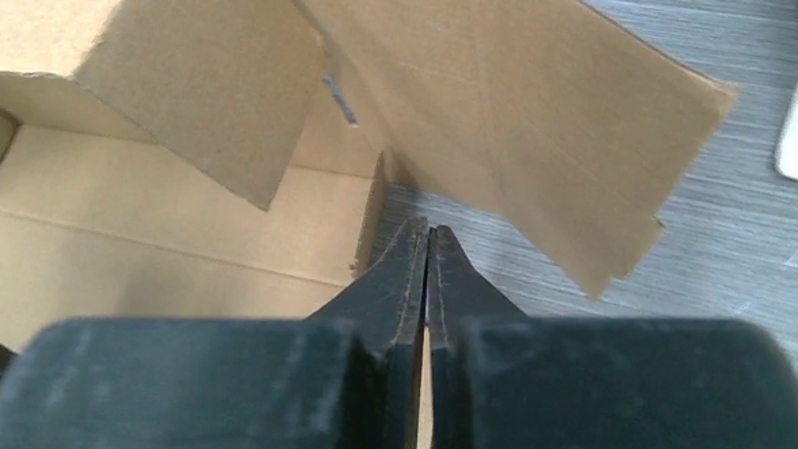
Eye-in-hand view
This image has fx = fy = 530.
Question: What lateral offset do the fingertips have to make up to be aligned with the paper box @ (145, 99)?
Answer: Left by 5.9 cm

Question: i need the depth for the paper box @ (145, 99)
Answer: 11.2 cm

